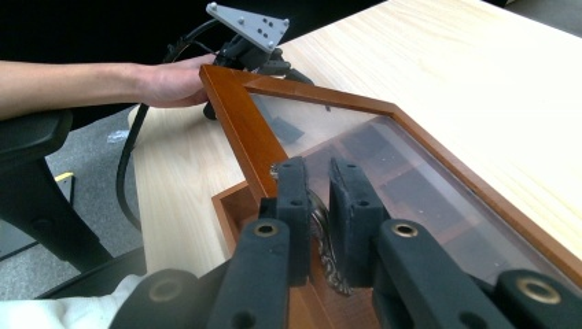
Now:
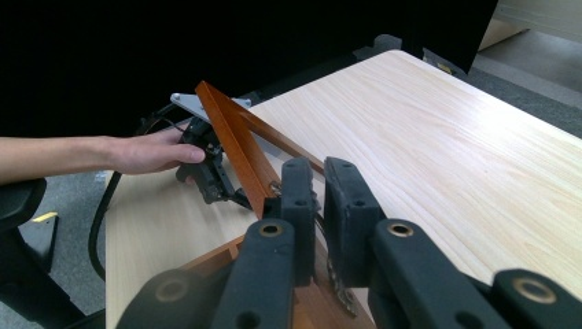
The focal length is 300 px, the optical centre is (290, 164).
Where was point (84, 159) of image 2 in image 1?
[111, 87]
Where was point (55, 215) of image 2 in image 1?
[71, 175]
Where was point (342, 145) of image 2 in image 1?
[380, 80]
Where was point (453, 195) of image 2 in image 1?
[507, 125]
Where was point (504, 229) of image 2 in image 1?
[568, 157]
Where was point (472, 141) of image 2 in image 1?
[526, 72]
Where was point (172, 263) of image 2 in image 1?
[207, 196]
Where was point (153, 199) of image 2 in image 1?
[180, 137]
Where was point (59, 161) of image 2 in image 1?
[85, 88]
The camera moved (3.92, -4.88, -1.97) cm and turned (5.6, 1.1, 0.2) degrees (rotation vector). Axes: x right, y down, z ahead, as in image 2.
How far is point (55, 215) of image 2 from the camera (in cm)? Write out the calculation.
Match in image 1: (71, 175)
Lens distortion: small
Without the rotation = (71, 175) rotated by (-5.6, -1.1, -0.2) degrees = (60, 206)
Shift in y = 206 - 215 = -9 px, too small to triangulate
Estimated depth: about 140.1 cm
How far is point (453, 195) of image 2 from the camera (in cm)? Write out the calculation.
Match in image 1: (507, 125)
Lens distortion: small
Without the rotation = (507, 125) rotated by (-5.6, -1.1, -0.2) degrees = (497, 154)
Shift in x = 497 - 453 = 44 px
Pixels from centre = 497 - 290 = 207 px
Depth = (focal length * move right - pixels from centre * move ahead) / shift = (300 * 3.92 - 207 * (-1.97)) / 44 = (1176 - (-407.79)) / 44 = 1583.79 / 44 = 36.0 cm
